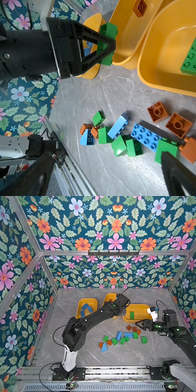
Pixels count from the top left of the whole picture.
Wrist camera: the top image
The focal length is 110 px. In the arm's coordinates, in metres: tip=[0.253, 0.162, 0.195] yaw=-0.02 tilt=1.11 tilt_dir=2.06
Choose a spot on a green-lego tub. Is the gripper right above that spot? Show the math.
Green-lego tub: pixel (162, 42)
Spot straight below the gripper: (171, 151)
Error right in the image: about 0.041 m, ignoring height (the point only appears left of the landing spot because of the viewpoint)
Error up in the image: about 0.220 m
Image right, in the arm's axes = (cos(yaw), sin(yaw)) = (cos(-0.02), sin(-0.02)) = (1.000, -0.020)
Image up, in the arm's axes = (-sin(yaw), cos(yaw)) = (0.020, 1.000)
Move = error right * image right + error up * image up = 0.041 * (1.000, -0.020) + 0.220 * (0.020, 1.000) = (0.045, 0.219) m
Goal = tip + move = (0.253, 0.162) + (0.045, 0.219) = (0.298, 0.381) m
Distance to move = sqrt(0.045^2 + 0.219^2) = 0.224 m
Lined up (within 0.02 m)? 0.224 >= 0.02, so no
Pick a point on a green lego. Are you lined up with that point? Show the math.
Green lego: pixel (109, 31)
Spot straight below the gripper: (171, 151)
Error right in the image: about -0.009 m
Error up in the image: about 0.177 m
Image right, in the arm's axes = (cos(yaw), sin(yaw)) = (cos(-0.02), sin(-0.02)) = (1.000, -0.020)
Image up, in the arm's axes = (-sin(yaw), cos(yaw)) = (0.020, 1.000)
Move = error right * image right + error up * image up = -0.009 * (1.000, -0.020) + 0.177 * (0.020, 1.000) = (-0.005, 0.177) m
Goal = tip + move = (0.253, 0.162) + (-0.005, 0.177) = (0.248, 0.339) m
Distance to move = sqrt((-0.005)^2 + 0.177^2) = 0.177 m
Lined up (within 0.02 m)? 0.177 >= 0.02, so no
